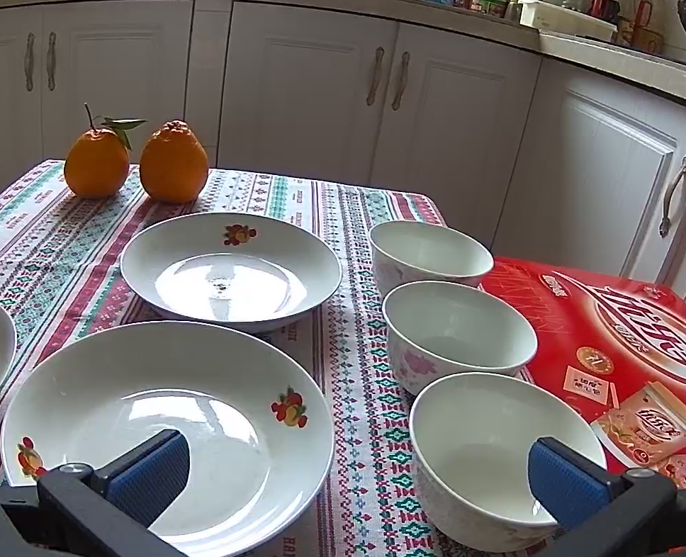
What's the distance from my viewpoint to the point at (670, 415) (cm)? ~40.1 cm.
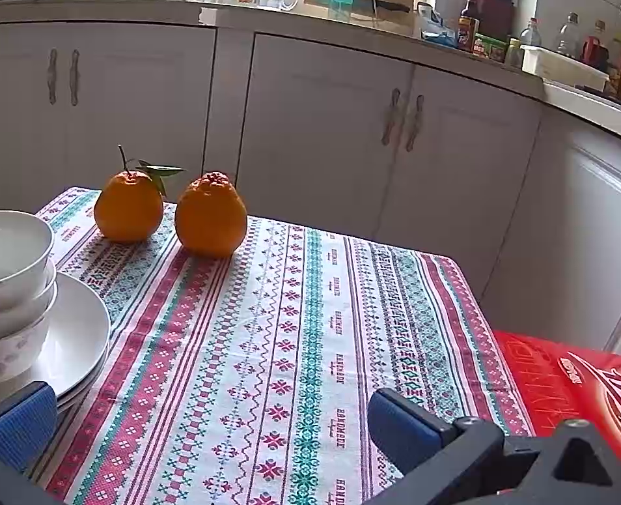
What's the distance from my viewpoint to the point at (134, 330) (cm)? ~39.3 cm.
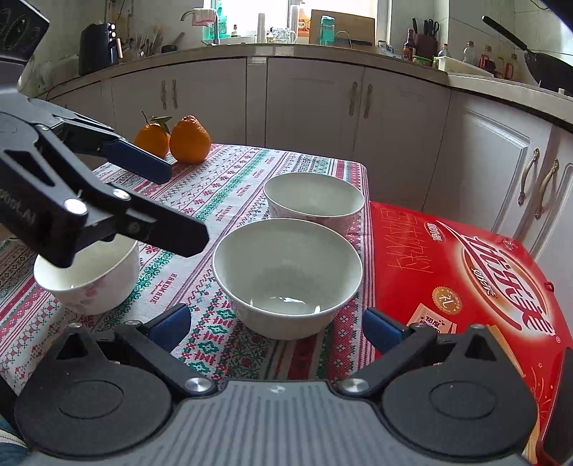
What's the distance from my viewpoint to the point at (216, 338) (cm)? ~19.0 cm.
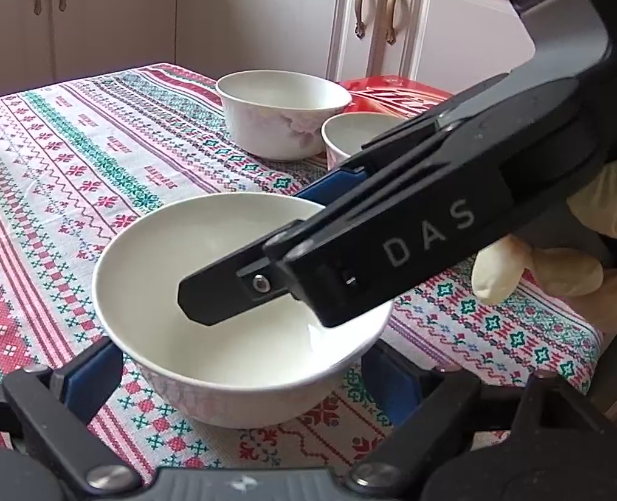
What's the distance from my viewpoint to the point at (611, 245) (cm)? ~12.7 cm.
